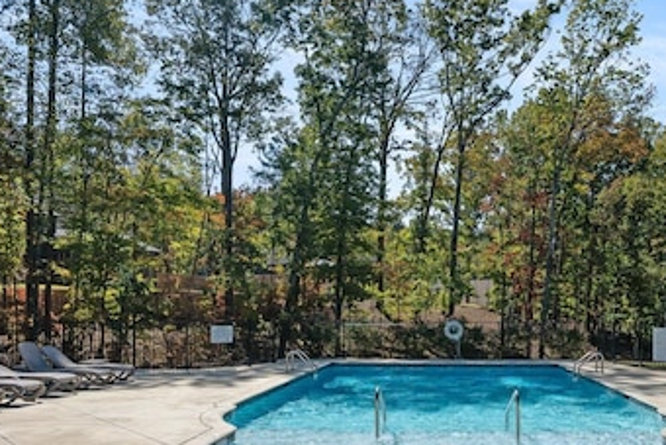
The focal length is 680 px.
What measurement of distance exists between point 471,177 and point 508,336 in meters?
8.54

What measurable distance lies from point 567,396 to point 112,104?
46.6 ft

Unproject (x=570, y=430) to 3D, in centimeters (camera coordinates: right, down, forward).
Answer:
(363, 316, 978)

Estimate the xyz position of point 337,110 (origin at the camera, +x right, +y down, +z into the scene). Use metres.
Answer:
(0.26, -3.49, 22.47)

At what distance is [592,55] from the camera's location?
2200 cm

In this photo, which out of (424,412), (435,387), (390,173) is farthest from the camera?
(390,173)

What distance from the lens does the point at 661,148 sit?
2470cm

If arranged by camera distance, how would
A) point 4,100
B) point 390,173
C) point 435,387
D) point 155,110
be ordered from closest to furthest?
1. point 435,387
2. point 4,100
3. point 155,110
4. point 390,173

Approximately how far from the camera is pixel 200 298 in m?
22.0

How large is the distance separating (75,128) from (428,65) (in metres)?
12.0

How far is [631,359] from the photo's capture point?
21538mm

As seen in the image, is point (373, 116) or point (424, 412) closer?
point (424, 412)

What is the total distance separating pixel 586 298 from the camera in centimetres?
2493

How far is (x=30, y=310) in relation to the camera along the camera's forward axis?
1836 centimetres

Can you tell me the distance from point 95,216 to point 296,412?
9.46 m

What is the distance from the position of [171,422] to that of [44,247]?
12585 mm

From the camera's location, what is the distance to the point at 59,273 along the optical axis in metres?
18.7

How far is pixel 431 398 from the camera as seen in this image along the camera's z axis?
13672 millimetres

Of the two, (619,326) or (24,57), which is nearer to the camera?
(24,57)

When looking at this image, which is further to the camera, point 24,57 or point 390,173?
point 390,173

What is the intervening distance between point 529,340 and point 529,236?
6.45 meters

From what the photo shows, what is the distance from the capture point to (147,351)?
2007cm

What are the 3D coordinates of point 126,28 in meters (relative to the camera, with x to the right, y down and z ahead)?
(-5.59, -5.31, 21.00)
